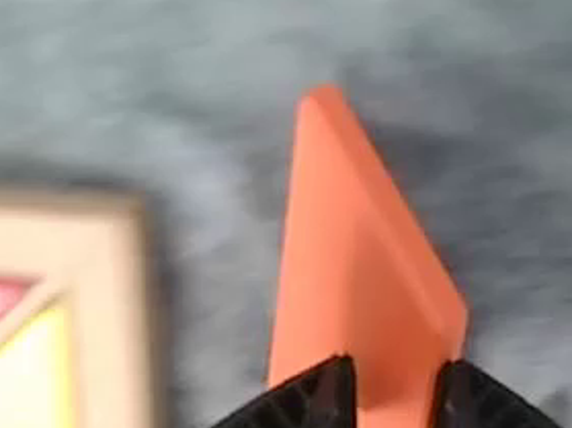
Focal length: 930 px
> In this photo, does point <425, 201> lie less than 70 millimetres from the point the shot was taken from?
No
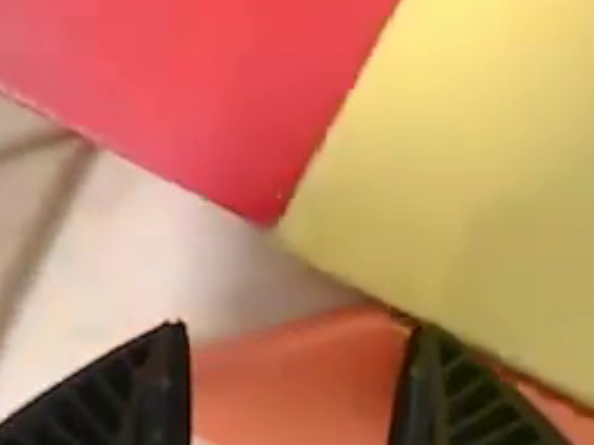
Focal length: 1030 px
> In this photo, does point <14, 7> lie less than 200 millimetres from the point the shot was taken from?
Yes
